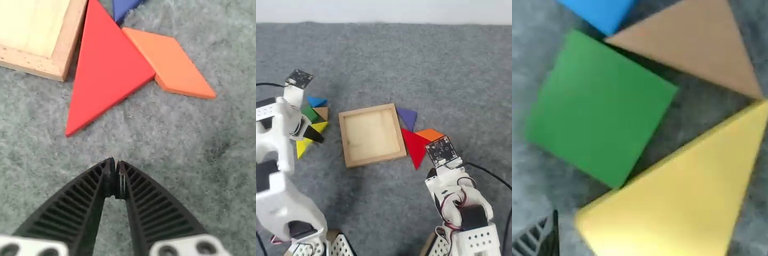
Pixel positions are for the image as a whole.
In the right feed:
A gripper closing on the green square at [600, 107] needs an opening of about 1.4 inches.
